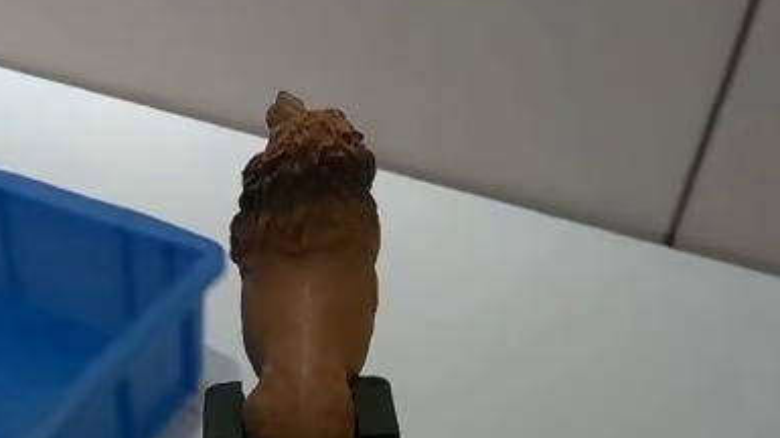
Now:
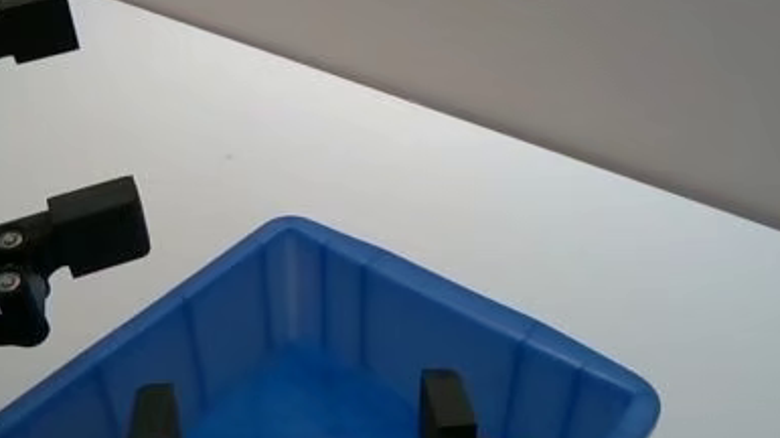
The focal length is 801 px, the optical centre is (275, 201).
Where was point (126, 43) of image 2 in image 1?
out of view
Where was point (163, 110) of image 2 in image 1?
out of view
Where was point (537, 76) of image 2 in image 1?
[184, 56]
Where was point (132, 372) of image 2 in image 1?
out of view
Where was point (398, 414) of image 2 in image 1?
[45, 323]
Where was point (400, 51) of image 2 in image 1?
[69, 45]
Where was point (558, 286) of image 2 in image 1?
[196, 218]
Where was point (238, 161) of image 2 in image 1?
out of view
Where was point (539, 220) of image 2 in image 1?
[187, 171]
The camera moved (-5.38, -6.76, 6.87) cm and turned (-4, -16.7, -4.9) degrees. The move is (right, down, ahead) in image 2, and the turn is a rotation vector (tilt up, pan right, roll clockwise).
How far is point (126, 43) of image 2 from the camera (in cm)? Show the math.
Match in image 1: out of view, so can't triangulate
Depth by eye ≈ 69.4 cm
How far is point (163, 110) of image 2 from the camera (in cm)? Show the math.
Match in image 1: out of view, so can't triangulate
Depth by eye ≈ 59.6 cm
